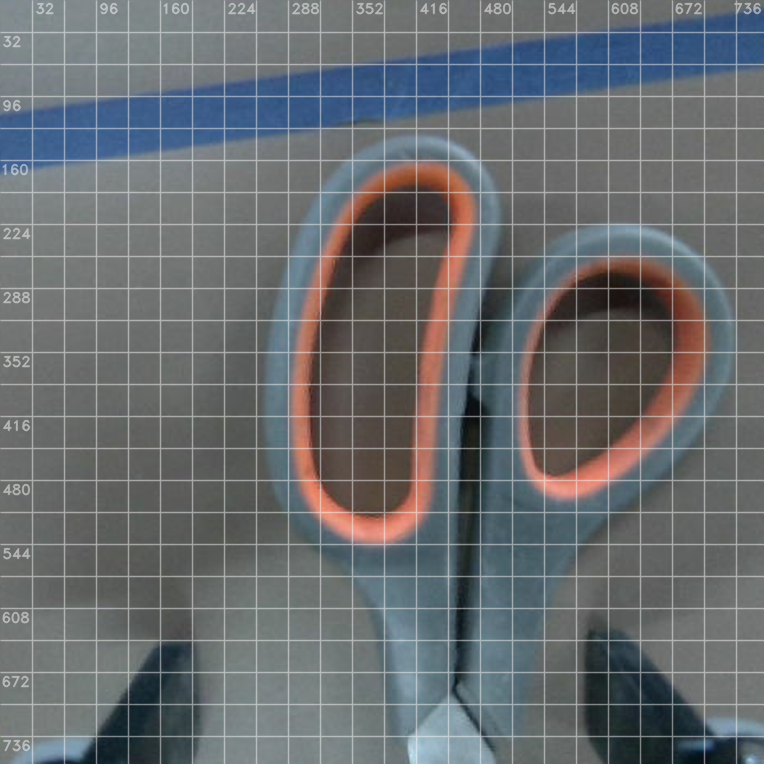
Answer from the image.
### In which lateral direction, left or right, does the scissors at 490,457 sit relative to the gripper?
Right

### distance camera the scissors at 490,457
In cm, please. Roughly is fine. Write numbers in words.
Thirteen centimetres

